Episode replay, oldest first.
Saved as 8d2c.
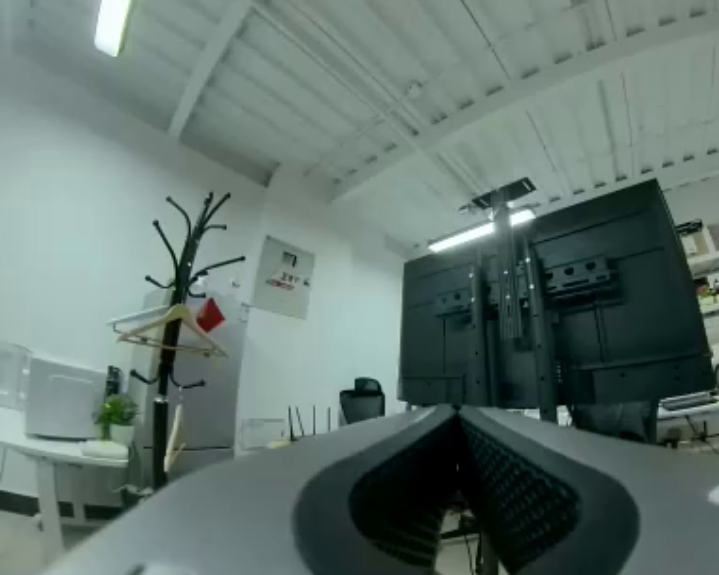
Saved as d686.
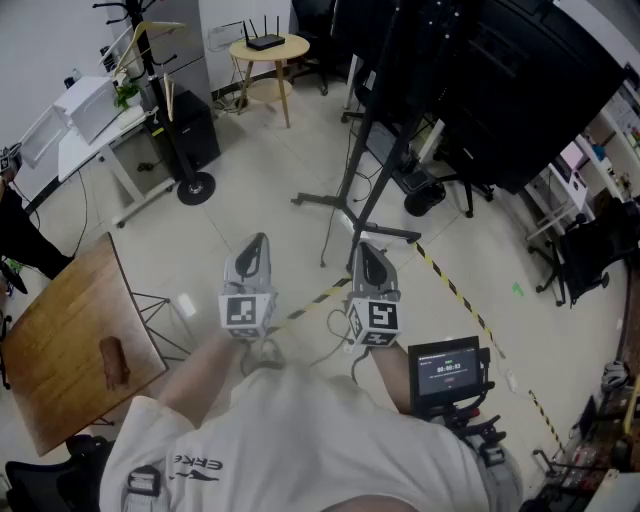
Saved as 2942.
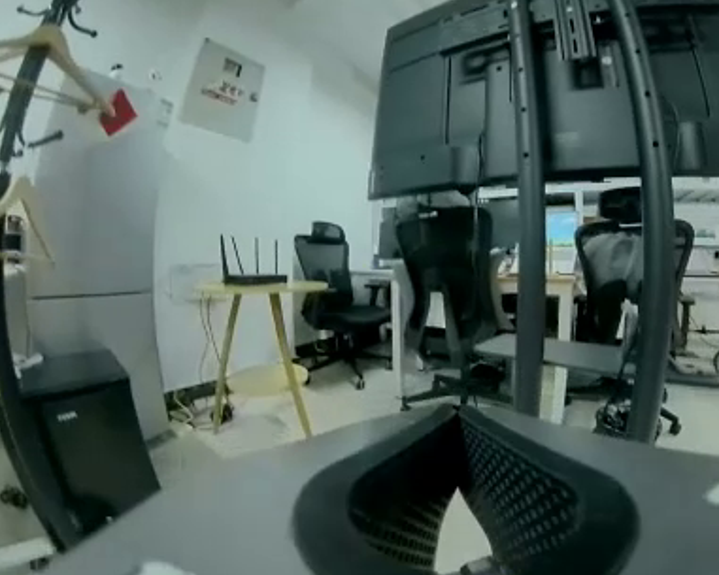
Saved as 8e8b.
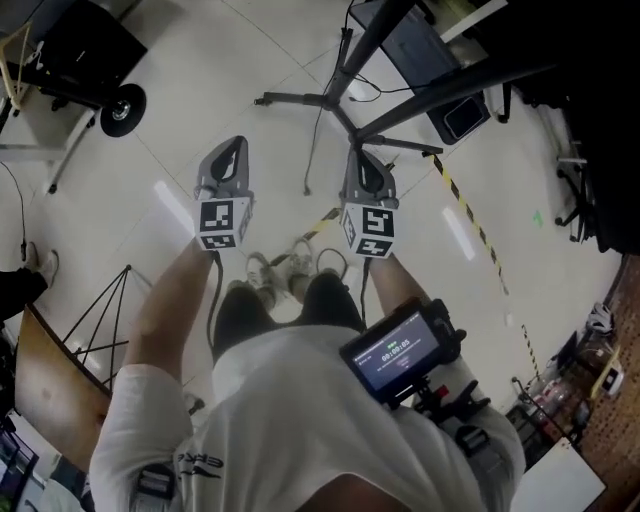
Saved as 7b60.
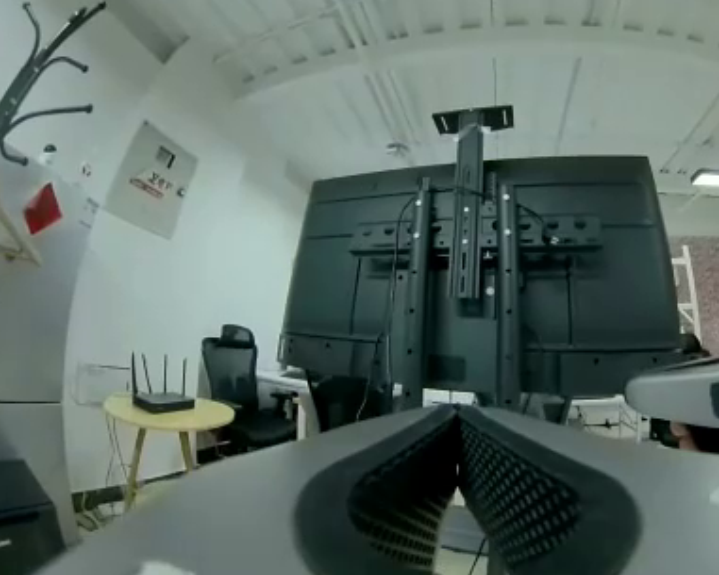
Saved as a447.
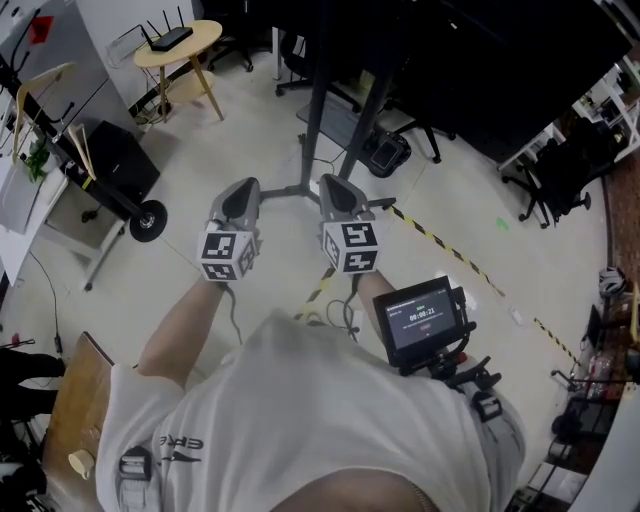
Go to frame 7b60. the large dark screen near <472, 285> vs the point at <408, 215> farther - the point at <408, 215>
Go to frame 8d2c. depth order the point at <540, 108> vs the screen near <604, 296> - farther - the point at <540, 108>
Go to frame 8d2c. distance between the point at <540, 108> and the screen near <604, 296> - 169.9 centimetres
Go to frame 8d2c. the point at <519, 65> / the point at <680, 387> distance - 192.2 centimetres
